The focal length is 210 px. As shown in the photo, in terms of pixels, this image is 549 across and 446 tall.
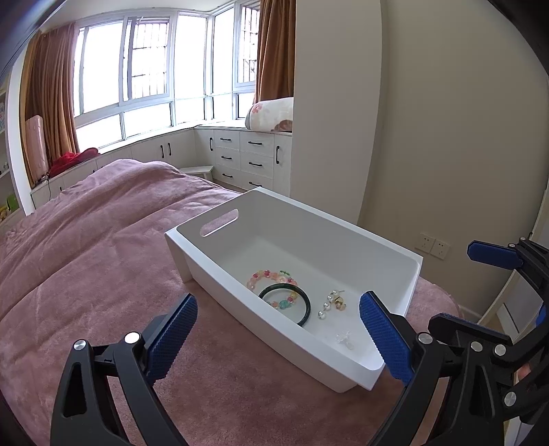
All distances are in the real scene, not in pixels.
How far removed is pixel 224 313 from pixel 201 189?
0.461 meters

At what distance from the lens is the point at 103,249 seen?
36.9cm

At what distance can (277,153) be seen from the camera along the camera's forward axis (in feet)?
4.544

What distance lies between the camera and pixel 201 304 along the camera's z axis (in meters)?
0.277

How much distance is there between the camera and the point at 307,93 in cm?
73.5

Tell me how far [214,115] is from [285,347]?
3013 mm

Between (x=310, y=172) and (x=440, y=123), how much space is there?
642mm

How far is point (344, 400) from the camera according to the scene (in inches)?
6.68

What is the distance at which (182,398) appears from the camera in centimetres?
16.7

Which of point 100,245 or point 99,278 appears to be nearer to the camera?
point 99,278

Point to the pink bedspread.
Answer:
(86, 261)

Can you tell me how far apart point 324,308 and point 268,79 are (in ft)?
6.422

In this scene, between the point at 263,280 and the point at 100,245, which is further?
the point at 100,245

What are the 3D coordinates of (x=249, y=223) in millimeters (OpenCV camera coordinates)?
(-49, -24, 382)

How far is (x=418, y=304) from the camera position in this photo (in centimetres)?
26.8

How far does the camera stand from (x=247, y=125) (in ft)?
4.458

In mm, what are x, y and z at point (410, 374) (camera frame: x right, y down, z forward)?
(50, 51, 54)

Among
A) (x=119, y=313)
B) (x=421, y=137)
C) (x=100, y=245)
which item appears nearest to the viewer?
(x=119, y=313)
